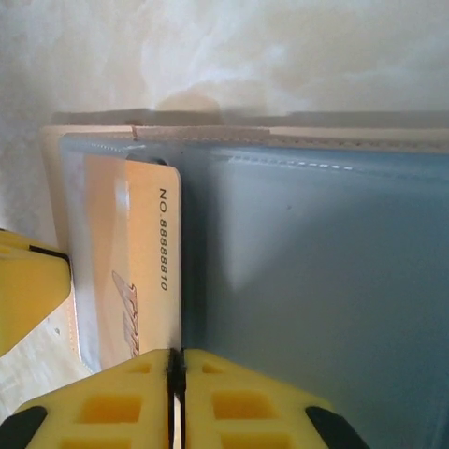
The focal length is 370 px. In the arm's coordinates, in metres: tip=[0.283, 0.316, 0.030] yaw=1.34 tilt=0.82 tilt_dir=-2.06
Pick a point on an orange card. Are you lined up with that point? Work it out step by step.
Orange card: at (148, 262)
Spot straight below the gripper: (204, 351)
Offset right in the image: about -0.016 m
Offset up in the image: about 0.024 m
Image right, in the arm's axes = (cos(yaw), sin(yaw)) = (cos(1.34), sin(1.34)) = (0.229, 0.973)
Image up, in the arm's axes = (-sin(yaw), cos(yaw)) = (-0.973, 0.229)
Move = offset right * image right + offset up * image up = -0.016 * (0.229, 0.973) + 0.024 * (-0.973, 0.229) = (-0.027, -0.010) m
Target = tip + move = (0.283, 0.316) + (-0.027, -0.010) = (0.256, 0.306) m
Distance to move = sqrt((-0.027)^2 + (-0.010)^2) = 0.029 m
Lined up (within 0.02 m)? 0.029 >= 0.02, so no
